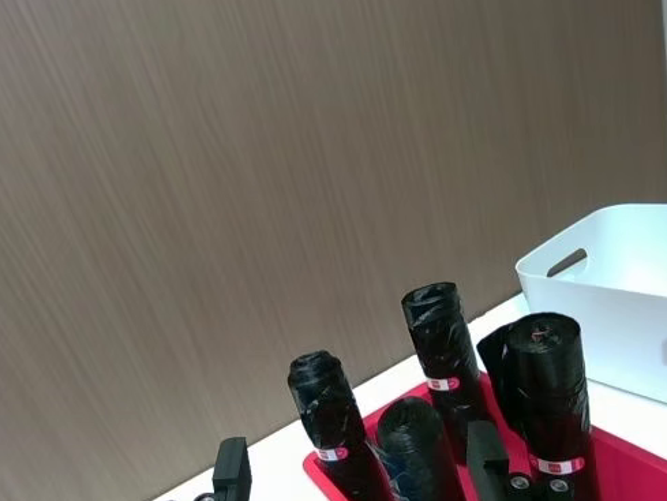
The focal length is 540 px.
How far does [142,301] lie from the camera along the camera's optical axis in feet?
1.731

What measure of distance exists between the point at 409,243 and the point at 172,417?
13.16 inches

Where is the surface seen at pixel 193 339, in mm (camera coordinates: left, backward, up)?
(146, -556, -92)

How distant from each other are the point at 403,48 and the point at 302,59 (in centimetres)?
12.4

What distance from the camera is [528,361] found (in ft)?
1.058

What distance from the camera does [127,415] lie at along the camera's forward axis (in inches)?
21.17

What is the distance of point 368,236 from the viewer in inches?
24.77

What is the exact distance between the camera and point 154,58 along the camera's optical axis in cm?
50.1

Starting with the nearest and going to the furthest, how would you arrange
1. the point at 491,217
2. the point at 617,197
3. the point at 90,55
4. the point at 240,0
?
the point at 90,55 < the point at 240,0 < the point at 491,217 < the point at 617,197

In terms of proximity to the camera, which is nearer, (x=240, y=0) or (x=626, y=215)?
(x=240, y=0)

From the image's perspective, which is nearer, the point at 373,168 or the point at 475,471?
the point at 475,471

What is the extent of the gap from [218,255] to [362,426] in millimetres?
238

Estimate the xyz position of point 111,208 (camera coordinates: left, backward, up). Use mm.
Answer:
(207, -503, 39)

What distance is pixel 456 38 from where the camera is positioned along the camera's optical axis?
0.637 metres

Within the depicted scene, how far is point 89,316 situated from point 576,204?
0.651 m

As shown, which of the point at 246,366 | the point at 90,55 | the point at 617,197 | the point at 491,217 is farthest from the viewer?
the point at 617,197

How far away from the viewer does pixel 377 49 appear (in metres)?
0.596

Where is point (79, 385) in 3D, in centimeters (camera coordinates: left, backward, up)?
(24.5, -51.3, -13.1)

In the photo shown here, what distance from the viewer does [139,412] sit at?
21.34 inches

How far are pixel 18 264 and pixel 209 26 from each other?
0.280 m

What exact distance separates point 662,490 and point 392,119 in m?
0.440

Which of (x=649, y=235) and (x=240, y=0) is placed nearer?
(x=240, y=0)

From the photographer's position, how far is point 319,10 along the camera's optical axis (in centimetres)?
56.1
